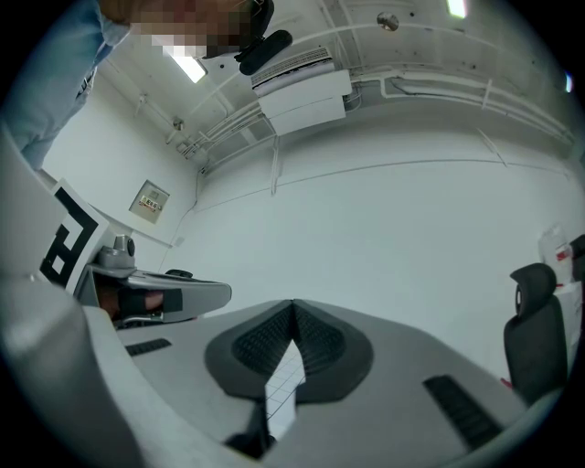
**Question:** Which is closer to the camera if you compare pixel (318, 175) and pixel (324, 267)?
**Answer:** Pixel (324, 267).

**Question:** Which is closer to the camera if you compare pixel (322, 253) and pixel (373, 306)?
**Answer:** Pixel (373, 306).

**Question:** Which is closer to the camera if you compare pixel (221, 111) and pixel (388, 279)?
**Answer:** Pixel (388, 279).

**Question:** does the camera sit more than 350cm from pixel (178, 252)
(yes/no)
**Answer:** No.

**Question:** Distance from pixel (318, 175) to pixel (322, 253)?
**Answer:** ~60.7cm.

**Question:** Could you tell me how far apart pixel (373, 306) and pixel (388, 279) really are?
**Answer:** ~15.1cm.

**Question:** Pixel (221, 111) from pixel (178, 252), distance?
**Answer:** ~176.2cm.

